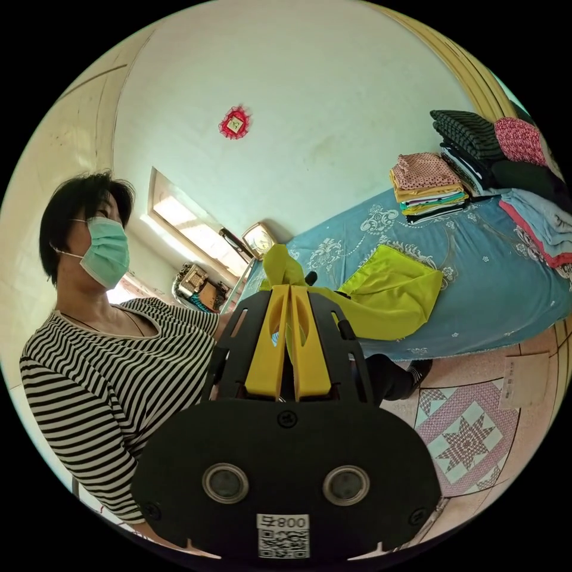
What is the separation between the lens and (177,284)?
291.8cm

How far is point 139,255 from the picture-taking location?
9.772 feet

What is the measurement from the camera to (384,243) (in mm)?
813

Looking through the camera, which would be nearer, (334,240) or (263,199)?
(334,240)

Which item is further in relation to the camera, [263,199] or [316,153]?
[263,199]

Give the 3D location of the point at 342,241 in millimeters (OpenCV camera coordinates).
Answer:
(385, -350, 1122)

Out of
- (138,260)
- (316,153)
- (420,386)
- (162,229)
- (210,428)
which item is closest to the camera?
(210,428)

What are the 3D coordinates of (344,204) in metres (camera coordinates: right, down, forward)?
(0.496, -0.758, 1.303)

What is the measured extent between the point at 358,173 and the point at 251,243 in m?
1.435

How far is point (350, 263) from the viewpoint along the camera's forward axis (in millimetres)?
937

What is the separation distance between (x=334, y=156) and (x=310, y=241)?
751mm

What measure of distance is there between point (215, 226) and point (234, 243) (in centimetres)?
37.8

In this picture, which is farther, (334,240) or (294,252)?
(294,252)

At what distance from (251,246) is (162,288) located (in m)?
2.876

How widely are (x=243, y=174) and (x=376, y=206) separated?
3.998 ft

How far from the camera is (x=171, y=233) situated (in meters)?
2.482

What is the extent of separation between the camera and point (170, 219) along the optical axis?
2316 mm

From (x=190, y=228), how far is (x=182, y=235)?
1.249 ft

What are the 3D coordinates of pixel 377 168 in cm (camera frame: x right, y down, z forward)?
(67.8, -92.2, 96.1)

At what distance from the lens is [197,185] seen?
1.542m

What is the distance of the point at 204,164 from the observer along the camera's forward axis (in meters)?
1.301

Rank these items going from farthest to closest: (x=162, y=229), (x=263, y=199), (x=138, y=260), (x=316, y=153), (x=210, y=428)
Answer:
(x=138, y=260)
(x=162, y=229)
(x=263, y=199)
(x=316, y=153)
(x=210, y=428)

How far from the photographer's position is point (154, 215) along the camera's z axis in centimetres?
225.5
